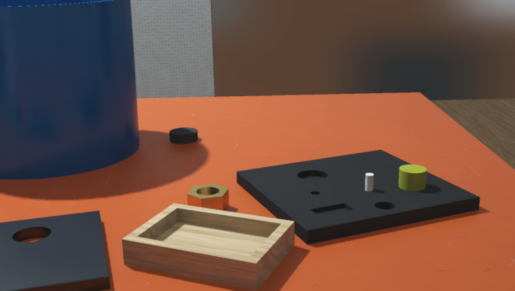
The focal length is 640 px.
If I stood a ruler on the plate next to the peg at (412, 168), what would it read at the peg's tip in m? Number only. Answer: 0.017
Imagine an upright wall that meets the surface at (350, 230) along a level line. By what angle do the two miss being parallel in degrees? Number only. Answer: 0
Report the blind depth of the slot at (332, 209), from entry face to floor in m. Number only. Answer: 0.004
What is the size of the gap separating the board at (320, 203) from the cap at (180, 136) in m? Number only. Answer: 0.151
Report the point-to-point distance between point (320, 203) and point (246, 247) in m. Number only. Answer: 0.095
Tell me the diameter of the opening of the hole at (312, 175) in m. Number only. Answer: 0.029
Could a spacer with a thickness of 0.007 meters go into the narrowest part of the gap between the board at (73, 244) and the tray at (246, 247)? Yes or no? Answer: Yes
